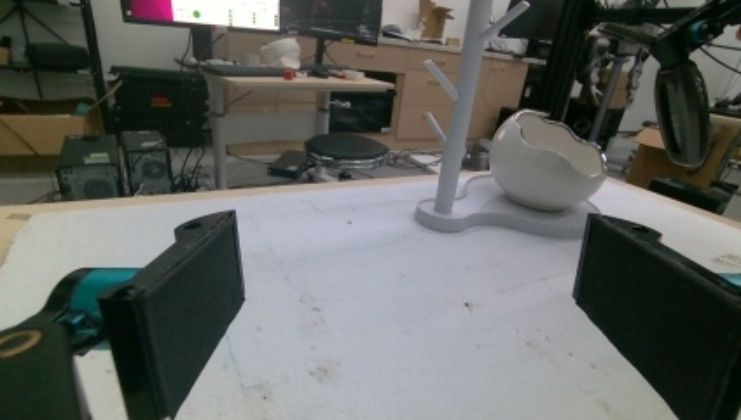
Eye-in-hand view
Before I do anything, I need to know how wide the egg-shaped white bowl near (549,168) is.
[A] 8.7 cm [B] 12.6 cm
B
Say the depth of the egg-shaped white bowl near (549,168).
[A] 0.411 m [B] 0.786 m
A
